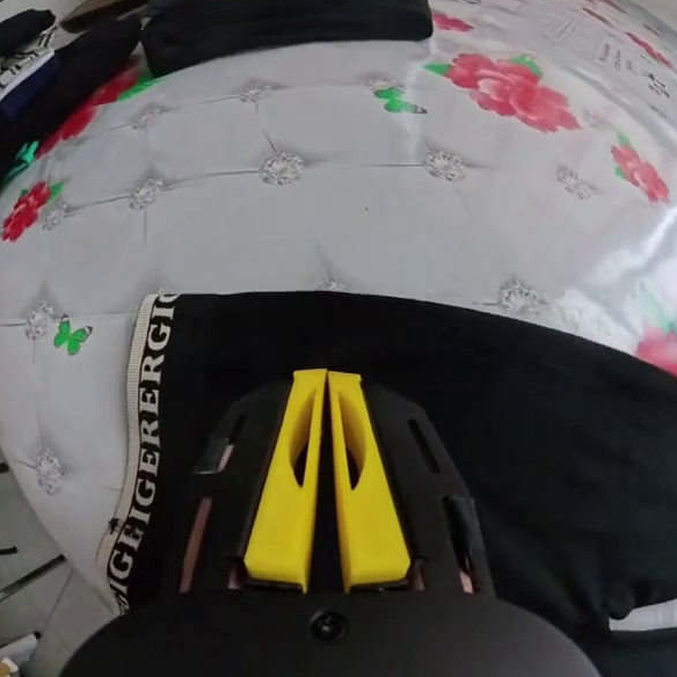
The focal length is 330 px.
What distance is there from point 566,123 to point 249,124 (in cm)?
35.9

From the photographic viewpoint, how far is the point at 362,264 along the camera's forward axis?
232 mm

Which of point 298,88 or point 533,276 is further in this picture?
point 298,88

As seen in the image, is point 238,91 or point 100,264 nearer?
point 100,264

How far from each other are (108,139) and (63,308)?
23.5 cm

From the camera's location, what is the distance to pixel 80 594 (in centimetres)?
16.3

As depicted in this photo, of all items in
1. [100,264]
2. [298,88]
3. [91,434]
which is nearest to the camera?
[91,434]

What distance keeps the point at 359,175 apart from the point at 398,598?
0.919ft

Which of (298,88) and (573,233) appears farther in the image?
(298,88)

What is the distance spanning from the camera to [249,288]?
23.1 cm

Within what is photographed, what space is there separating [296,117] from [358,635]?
368mm

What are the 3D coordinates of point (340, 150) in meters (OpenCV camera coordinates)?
(0.002, -0.169, 0.268)

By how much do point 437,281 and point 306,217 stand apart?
111 mm

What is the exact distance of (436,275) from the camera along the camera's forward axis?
0.747ft

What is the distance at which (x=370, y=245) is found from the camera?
0.777 feet

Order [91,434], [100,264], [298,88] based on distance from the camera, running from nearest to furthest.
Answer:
[91,434], [100,264], [298,88]

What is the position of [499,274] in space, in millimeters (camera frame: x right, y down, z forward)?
(120, -50, 226)

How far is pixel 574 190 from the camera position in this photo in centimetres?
25.2

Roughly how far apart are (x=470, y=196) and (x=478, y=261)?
0.064 metres

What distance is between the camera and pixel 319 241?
239mm

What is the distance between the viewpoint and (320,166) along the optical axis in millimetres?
263

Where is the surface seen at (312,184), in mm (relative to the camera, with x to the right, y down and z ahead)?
(-21, -128, 256)

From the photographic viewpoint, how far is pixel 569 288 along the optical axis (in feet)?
0.727
